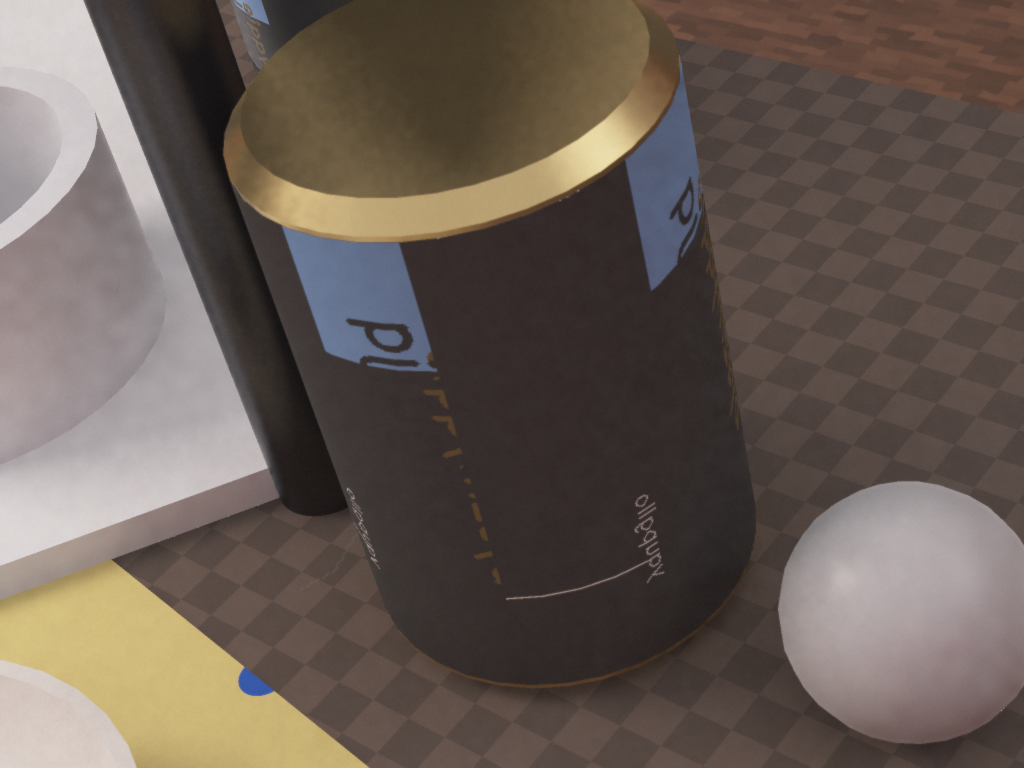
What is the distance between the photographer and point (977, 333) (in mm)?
393

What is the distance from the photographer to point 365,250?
0.28 m

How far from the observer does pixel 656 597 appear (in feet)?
1.08

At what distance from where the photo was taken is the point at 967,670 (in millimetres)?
293

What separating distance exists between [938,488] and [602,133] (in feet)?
0.27

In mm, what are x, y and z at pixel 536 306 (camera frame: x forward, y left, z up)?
(284, -4, 12)

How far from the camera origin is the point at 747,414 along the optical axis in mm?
388

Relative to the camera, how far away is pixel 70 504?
396 millimetres

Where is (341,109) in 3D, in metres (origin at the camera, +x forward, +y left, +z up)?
(0.297, 0.027, 0.043)

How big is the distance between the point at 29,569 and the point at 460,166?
16.0 centimetres

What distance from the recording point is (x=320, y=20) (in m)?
0.32

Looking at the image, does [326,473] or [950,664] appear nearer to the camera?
[950,664]

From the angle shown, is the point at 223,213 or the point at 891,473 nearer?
the point at 223,213

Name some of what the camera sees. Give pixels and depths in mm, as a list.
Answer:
- can (506, 323): 285 mm

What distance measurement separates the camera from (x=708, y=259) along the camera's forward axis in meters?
0.31

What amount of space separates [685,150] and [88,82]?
281 mm

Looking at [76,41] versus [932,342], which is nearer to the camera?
[932,342]

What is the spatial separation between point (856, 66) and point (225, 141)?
5.271 feet
